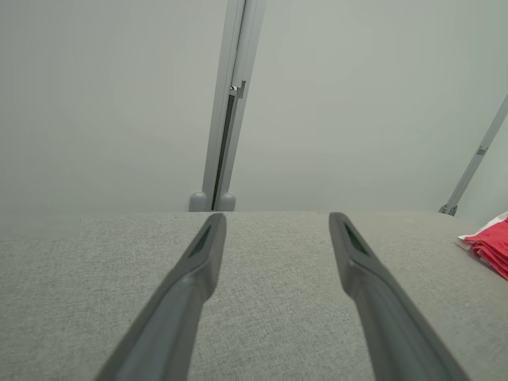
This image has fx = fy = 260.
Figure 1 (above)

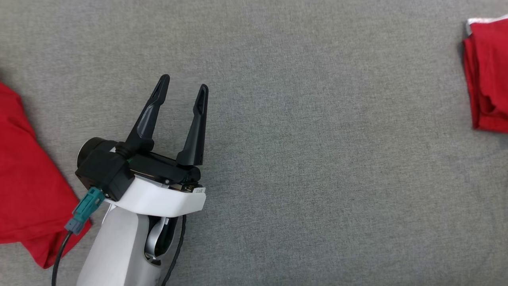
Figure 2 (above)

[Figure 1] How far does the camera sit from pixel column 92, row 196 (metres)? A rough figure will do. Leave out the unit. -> 0.55
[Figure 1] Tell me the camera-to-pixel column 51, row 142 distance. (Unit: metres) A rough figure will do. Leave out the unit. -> 0.49
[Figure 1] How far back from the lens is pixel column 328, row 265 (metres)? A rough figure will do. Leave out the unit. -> 0.24
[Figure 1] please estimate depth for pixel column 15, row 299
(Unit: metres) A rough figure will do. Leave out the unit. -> 0.16
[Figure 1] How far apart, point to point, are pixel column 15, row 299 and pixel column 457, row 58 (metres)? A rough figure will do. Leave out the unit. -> 1.03
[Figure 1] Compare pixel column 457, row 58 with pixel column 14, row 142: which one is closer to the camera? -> pixel column 14, row 142
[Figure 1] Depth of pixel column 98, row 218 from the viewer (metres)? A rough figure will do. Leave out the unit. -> 0.27
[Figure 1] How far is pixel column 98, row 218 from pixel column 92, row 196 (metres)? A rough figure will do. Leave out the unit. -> 0.34
